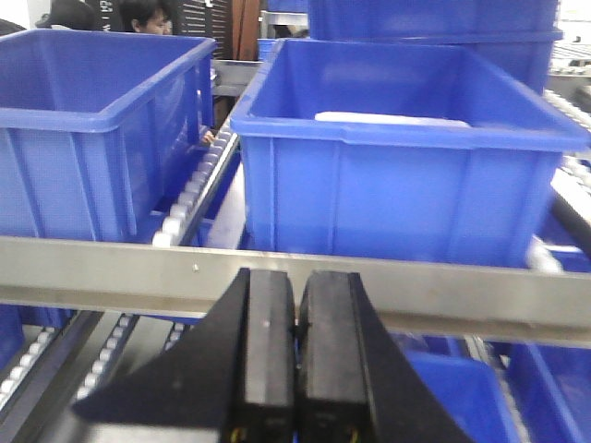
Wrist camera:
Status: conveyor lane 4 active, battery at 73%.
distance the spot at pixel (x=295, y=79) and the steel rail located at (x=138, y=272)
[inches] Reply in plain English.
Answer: The distance from the spot at pixel (x=295, y=79) to the steel rail located at (x=138, y=272) is 20.6 inches.
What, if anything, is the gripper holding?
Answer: The gripper doesn't appear to be holding anything.
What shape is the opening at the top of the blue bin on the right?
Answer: The opening is roughly rectangular.
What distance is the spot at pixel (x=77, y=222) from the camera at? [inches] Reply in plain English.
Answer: The spot at pixel (x=77, y=222) appears at a camera distance of 20.9 inches.
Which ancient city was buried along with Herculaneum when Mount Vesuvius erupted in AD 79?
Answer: Pompeii was buried in that eruption.
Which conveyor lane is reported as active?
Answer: Conveyor lane 4 is reported as active.
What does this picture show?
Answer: Open blue plastic bins sit on a rack with metal rails and rollers, with a dark gripper in the foreground and part of a person visible at the back.
